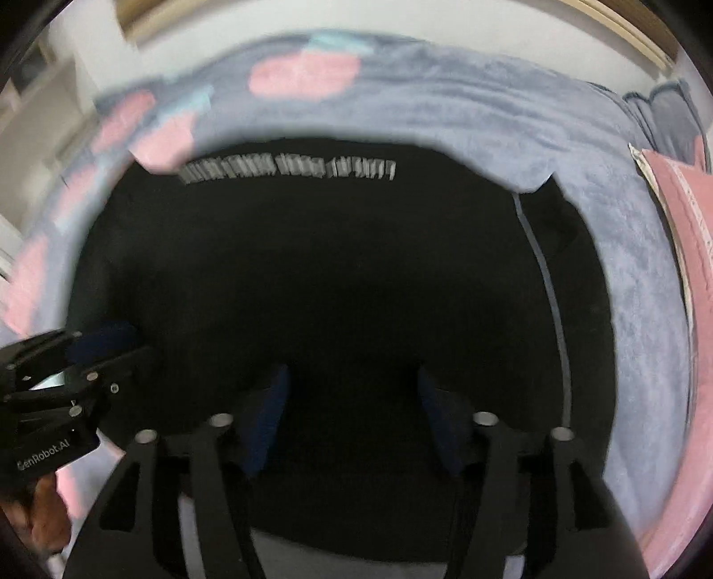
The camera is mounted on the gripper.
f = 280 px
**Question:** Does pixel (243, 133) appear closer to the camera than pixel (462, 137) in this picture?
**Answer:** no

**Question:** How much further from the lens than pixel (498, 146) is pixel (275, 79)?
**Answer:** about 4.0 in

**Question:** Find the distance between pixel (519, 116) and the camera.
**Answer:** about 10.7 in

